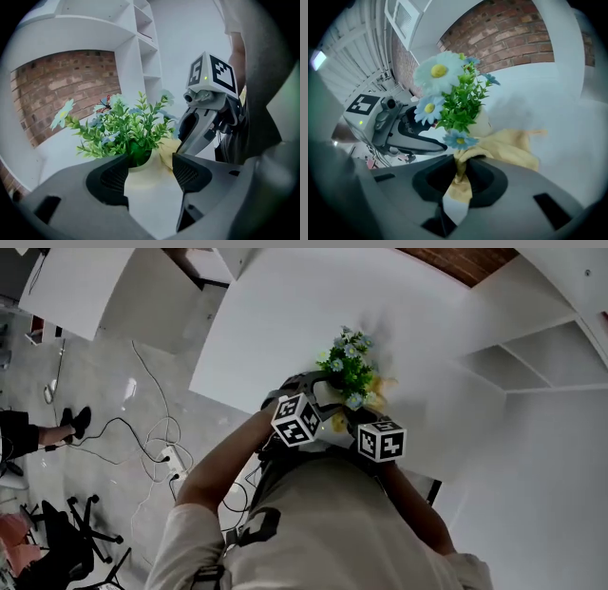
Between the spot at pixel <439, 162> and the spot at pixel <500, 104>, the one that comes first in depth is the spot at pixel <439, 162>.
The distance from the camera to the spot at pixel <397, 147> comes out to 8.4 cm.
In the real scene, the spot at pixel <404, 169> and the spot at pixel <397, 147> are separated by 5.9 cm, point to point.
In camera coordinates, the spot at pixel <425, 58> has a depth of 39.6 cm.
